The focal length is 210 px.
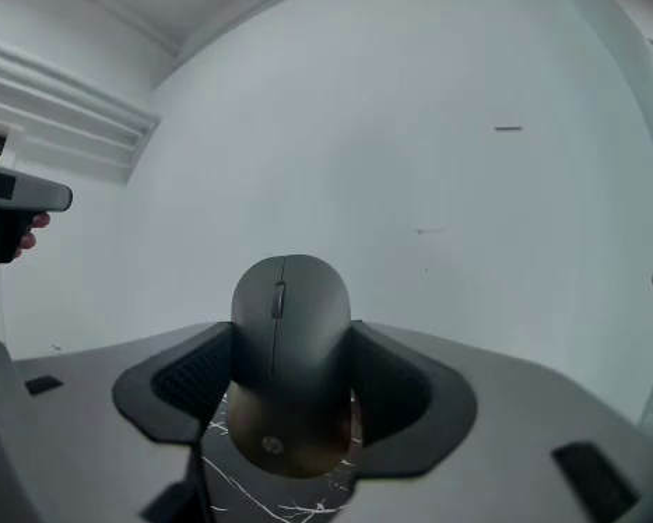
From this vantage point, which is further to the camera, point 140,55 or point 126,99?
point 140,55

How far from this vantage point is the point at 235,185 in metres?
0.754

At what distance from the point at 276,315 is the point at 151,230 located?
4.524 feet

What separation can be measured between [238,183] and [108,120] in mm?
1312

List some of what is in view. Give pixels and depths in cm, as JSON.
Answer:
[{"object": "dark grey rounded plastic mouse", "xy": [287, 334], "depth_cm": 9.7}]

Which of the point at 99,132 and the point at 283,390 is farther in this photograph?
the point at 99,132

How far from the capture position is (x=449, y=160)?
0.509m

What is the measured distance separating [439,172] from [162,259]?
4.291 feet

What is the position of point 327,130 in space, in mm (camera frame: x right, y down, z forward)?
(17, -424, 613)

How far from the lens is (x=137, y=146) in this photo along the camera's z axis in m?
1.093

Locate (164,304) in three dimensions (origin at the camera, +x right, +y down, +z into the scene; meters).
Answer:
(-0.881, 0.275, 0.975)

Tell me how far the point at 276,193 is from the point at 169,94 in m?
1.306

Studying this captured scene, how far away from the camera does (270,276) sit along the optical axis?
104 mm

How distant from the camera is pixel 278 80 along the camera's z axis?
651 millimetres

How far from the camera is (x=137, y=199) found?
107.5cm

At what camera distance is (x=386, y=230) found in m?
0.586

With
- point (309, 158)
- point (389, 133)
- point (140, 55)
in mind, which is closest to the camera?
point (389, 133)

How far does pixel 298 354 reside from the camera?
0.316 feet
